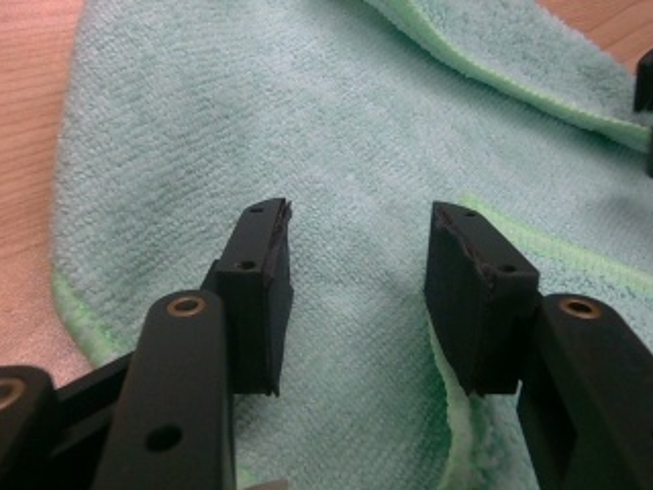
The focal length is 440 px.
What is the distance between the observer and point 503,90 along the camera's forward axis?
15.6 cm

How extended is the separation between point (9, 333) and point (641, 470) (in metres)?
0.11

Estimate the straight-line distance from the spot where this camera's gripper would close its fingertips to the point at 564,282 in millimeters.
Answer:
54

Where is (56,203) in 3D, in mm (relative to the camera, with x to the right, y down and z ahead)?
(-55, -9, 90)

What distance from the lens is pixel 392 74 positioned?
0.14 meters

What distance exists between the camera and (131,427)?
0.05m

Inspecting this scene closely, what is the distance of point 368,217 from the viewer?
10.7 centimetres

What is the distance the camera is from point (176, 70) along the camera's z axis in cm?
10.5

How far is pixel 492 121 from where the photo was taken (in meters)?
0.15

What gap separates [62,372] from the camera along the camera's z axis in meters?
0.08

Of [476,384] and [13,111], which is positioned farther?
[13,111]

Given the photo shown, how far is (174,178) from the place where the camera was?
0.319 feet

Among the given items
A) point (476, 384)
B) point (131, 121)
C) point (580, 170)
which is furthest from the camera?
point (580, 170)

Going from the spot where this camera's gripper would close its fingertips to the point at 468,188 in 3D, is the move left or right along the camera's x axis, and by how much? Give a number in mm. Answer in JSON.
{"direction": "right", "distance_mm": 30}

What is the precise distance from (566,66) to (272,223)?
0.466 feet

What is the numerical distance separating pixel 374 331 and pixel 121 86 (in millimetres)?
78

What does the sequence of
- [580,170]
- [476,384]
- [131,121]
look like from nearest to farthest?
[476,384] → [131,121] → [580,170]

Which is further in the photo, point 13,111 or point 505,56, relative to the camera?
point 505,56

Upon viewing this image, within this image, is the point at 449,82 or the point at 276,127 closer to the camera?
the point at 276,127

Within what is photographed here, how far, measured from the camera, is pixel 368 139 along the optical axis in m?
0.12

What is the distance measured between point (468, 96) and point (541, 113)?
0.03 m

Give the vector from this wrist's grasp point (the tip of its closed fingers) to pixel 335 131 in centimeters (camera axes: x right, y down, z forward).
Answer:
(-0.9, -3.7, 0.7)

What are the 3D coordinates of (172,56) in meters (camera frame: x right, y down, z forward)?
(-0.037, -0.046, 0.106)

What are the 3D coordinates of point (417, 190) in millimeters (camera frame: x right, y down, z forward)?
(25, -15, 119)

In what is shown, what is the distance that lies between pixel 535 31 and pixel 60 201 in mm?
167

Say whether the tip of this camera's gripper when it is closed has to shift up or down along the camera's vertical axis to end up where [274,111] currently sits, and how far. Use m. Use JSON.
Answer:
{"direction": "up", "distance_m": 0.041}

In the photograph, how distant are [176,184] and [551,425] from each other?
84 millimetres
